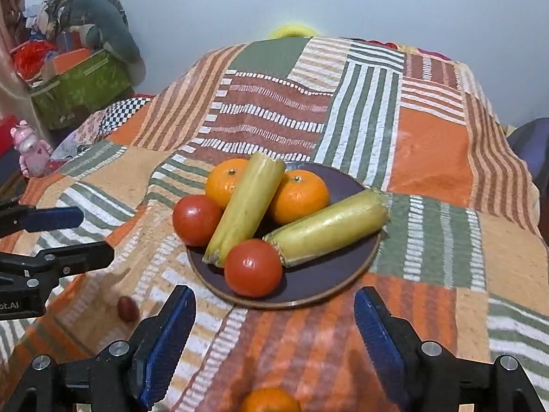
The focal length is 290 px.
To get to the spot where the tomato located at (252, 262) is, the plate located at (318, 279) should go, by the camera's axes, 5 cm to the left, 2 cm up and 2 cm back.
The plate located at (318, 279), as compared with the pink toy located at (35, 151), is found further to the right in the image.
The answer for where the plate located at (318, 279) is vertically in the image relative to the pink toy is down.
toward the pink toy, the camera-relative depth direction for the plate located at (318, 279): farther
